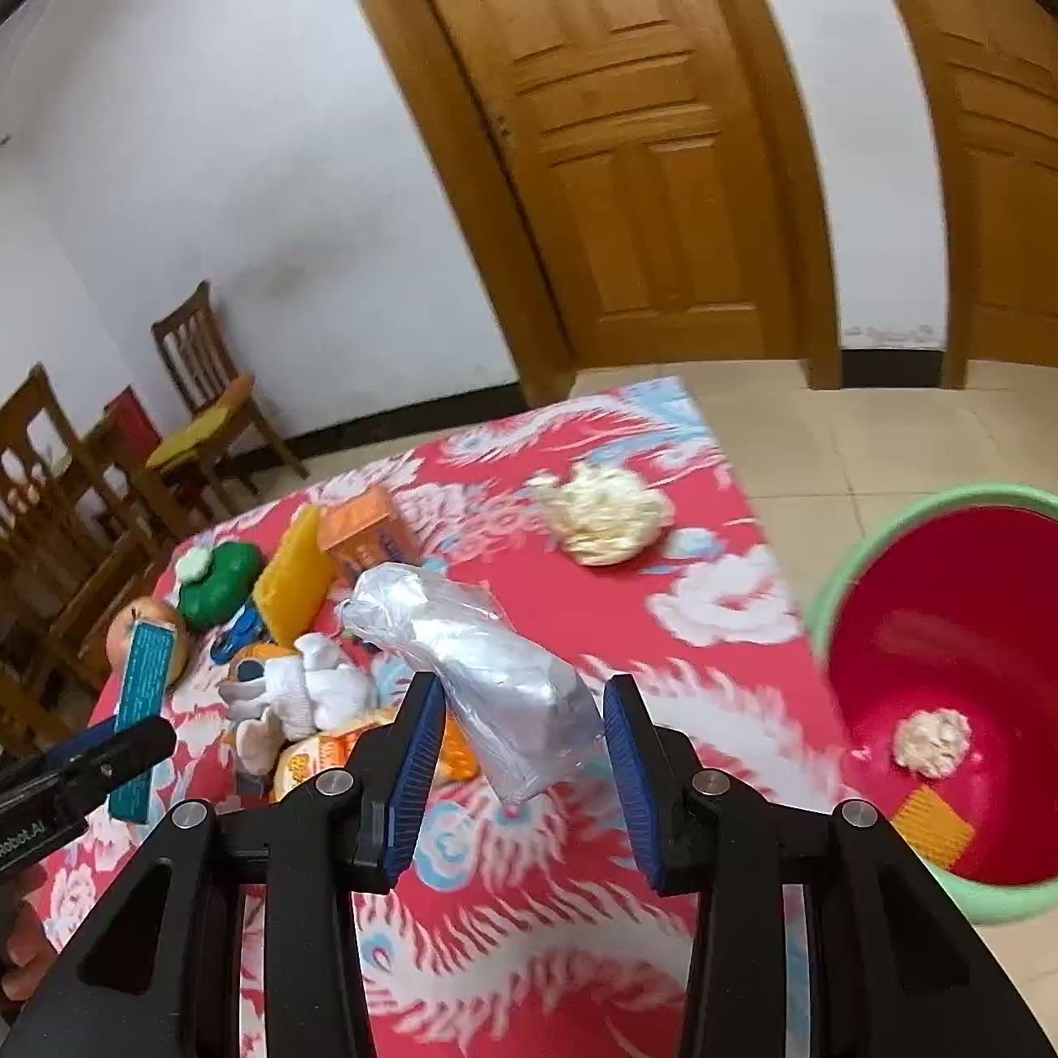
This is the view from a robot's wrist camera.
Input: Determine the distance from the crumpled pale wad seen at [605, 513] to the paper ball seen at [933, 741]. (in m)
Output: About 0.360 m
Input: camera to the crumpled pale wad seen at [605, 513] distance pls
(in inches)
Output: About 9.3 in
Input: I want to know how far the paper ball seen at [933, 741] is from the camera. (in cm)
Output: About 30.3 cm
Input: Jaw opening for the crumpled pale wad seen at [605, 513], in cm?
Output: About 5.2 cm
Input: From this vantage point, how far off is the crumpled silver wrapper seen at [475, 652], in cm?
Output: About 11.2 cm
